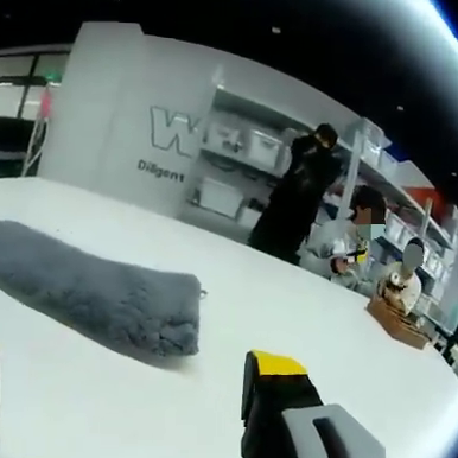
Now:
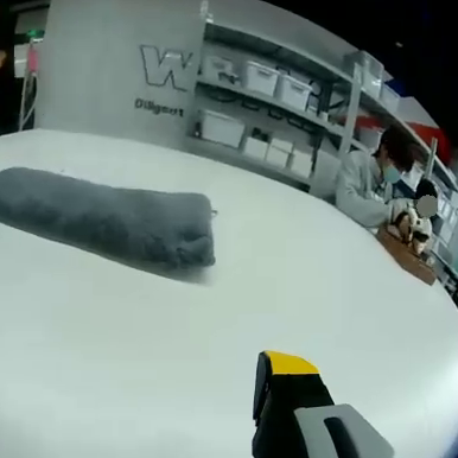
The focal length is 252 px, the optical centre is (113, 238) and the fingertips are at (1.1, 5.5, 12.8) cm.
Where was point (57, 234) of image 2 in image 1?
[38, 302]
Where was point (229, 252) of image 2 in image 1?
[214, 337]
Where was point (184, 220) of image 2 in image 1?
[170, 303]
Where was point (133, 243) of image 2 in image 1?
[115, 324]
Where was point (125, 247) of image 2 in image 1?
[106, 327]
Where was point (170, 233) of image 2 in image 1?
[154, 316]
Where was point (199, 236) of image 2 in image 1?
[183, 322]
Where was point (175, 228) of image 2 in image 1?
[159, 311]
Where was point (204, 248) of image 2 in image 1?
[186, 338]
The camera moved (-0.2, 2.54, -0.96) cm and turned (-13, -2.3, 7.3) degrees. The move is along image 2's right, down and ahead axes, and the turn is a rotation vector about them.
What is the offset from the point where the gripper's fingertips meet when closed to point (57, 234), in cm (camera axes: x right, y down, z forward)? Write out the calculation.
Match in image 1: (38, 302)
Lens distortion: too large to triangulate
Estimated depth ≈ 30.9 cm
Right of the camera = (x - centre x) * depth / focal length = (57 - 113) * 30.9 / 252 = -6.9 cm
Down from the camera = (y - centre y) * depth / focal length = (234 - 238) * 30.9 / 252 = -0.5 cm
Offset = (right, down, depth) - fingertips = (-6.9, -0.5, 30.9) - (1.1, 5.5, 12.8) = (-8.0, -6.0, 18.1) cm
Between the fingers? no
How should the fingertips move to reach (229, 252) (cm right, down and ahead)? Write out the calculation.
Match in image 1: (214, 337)
Lens distortion: too large to triangulate
Estimated depth ≈ 34.2 cm
Right of the camera ≈ 17.0 cm
Down from the camera ≈ 2.0 cm
Offset = (right, down, depth) - fingertips = (17.0, 2.0, 34.2) - (1.1, 5.5, 12.8) = (15.9, -3.5, 21.4) cm
Between the fingers? no
